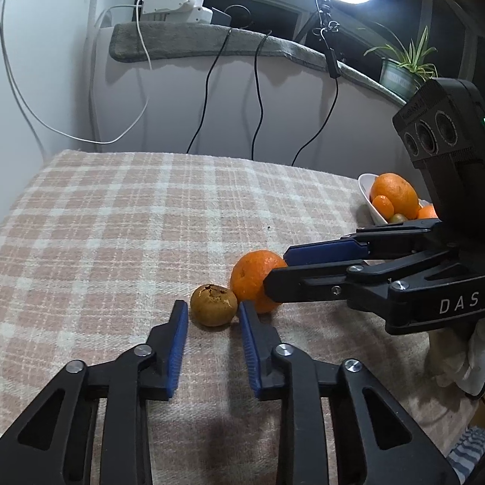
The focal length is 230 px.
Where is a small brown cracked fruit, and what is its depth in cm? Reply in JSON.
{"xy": [213, 303], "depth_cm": 12.2}
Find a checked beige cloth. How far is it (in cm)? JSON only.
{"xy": [88, 261], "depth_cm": 14.9}
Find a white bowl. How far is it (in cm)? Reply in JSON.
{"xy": [366, 181], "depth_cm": 25.4}
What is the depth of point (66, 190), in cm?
19.7
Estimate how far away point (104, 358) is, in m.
0.108
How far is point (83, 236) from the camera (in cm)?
16.3
